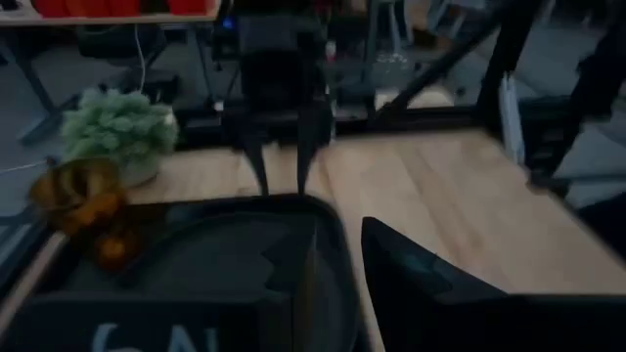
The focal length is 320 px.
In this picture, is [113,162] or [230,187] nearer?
[113,162]

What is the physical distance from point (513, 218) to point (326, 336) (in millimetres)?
313

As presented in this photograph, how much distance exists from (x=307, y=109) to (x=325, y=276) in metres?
0.193

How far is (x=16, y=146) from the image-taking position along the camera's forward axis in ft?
7.439

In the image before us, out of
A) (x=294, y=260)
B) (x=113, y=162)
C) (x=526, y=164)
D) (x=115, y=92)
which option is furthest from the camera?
(x=526, y=164)

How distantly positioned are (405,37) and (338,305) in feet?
7.700

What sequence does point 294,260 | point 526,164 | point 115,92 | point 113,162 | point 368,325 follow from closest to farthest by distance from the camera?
point 294,260 → point 368,325 → point 113,162 → point 115,92 → point 526,164

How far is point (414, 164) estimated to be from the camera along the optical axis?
21.33 inches

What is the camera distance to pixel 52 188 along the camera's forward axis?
0.345 metres

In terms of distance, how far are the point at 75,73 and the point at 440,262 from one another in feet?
13.090

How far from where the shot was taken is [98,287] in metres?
0.363

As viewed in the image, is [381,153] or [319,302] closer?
[319,302]

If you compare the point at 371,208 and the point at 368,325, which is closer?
the point at 368,325

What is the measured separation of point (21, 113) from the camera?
2627 mm

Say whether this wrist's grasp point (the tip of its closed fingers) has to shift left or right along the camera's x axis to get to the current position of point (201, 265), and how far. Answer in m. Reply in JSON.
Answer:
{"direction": "left", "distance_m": 0.147}

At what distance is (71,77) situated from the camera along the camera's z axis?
3026mm

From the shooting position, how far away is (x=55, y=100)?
2.677m

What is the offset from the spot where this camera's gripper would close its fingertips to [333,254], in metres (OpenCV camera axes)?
(0.012, 0.073, 0.275)

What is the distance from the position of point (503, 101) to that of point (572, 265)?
313 mm

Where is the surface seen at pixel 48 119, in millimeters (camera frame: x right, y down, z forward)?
(-2160, -478, 2535)

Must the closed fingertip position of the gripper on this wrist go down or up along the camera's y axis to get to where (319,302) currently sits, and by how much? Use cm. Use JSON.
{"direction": "down", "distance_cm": 11.4}

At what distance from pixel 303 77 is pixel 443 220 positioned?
0.290 metres

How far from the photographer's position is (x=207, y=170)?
535mm

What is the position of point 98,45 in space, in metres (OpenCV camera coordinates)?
(-1.727, -1.062, 2.494)

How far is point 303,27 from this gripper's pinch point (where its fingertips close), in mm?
212

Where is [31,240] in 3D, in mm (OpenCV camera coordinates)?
(-372, 80, 411)

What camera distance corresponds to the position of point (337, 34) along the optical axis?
244.5 centimetres
